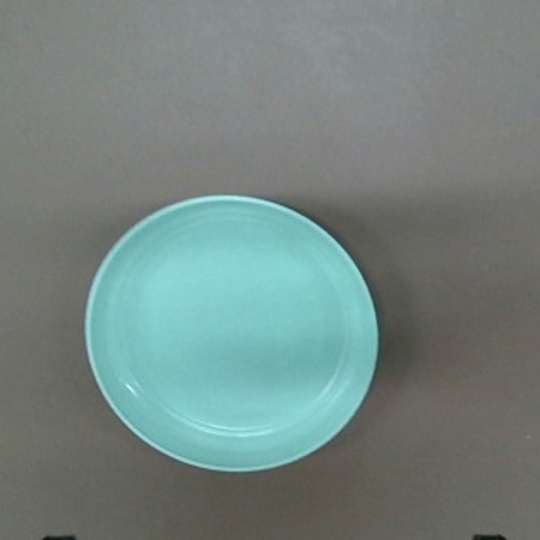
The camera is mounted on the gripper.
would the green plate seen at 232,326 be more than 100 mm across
Yes.
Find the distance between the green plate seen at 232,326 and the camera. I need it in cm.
47.0 cm.
